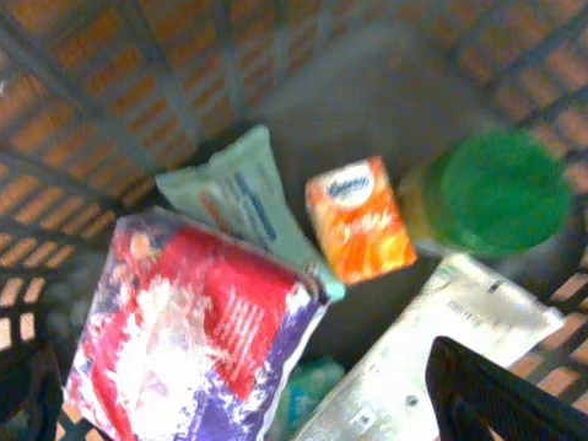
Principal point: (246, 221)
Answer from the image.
Taking the camera as the origin, where is the packet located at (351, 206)? Express it as x, y, z in mm along x right, y forward, z up.
Answer:
(70, 263, 9)
